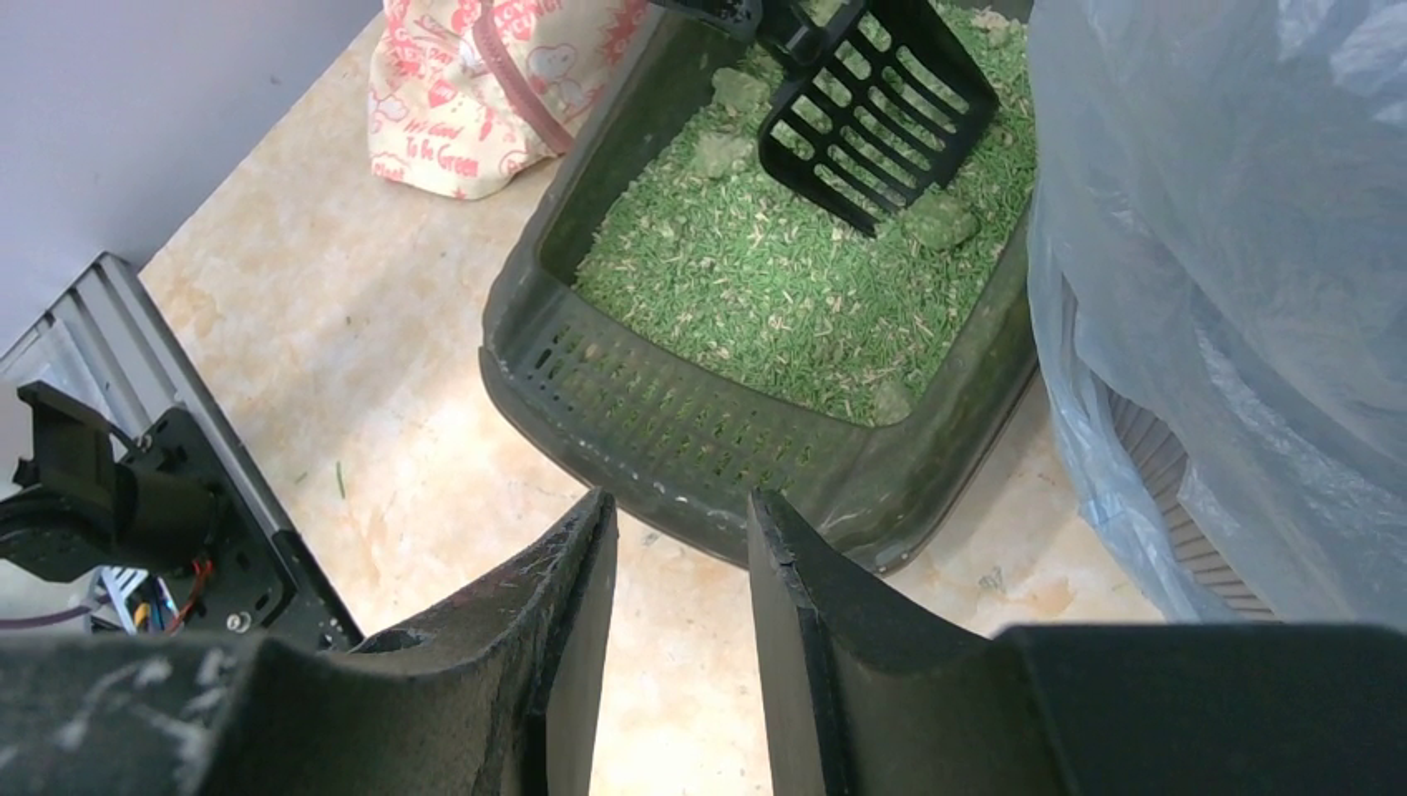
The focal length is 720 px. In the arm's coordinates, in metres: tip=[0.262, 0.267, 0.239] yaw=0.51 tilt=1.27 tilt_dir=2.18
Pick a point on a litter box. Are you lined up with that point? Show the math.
Litter box: pixel (661, 431)
Spot straight below the gripper: (829, 610)
Error right in the image ≈ -0.062 m
Error up in the image ≈ 0.074 m
Image right, in the arm's axes = (cos(yaw), sin(yaw)) = (cos(0.51), sin(0.51)) = (0.873, 0.488)
Image up, in the arm's axes = (-sin(yaw), cos(yaw)) = (-0.488, 0.873)
Move = error right · image right + error up · image up = -0.062 · (0.873, 0.488) + 0.074 · (-0.488, 0.873) = (-0.090, 0.034) m
Goal = tip + move = (0.262, 0.267) + (-0.090, 0.034) = (0.172, 0.301) m
Length of the move = √((-0.090)² + 0.034²) = 0.096 m
Lined up (within 0.02 m)? 0.096 ≥ 0.02, so no
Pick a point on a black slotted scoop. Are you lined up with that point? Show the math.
Black slotted scoop: pixel (881, 115)
Spot straight below the gripper: (829, 610)
Error right in the image ≈ 0.051 m
Error up in the image ≈ 0.226 m
Image right, in the arm's axes = (cos(yaw), sin(yaw)) = (cos(0.51), sin(0.51)) = (0.873, 0.488)
Image up, in the arm's axes = (-sin(yaw), cos(yaw)) = (-0.488, 0.873)
Move = error right · image right + error up · image up = 0.051 · (0.873, 0.488) + 0.226 · (-0.488, 0.873) = (-0.066, 0.222) m
Goal = tip + move = (0.262, 0.267) + (-0.066, 0.222) = (0.196, 0.489) m
Length of the move = √((-0.066)² + 0.222²) = 0.232 m
Lined up (within 0.02 m)? 0.232 ≥ 0.02, so no
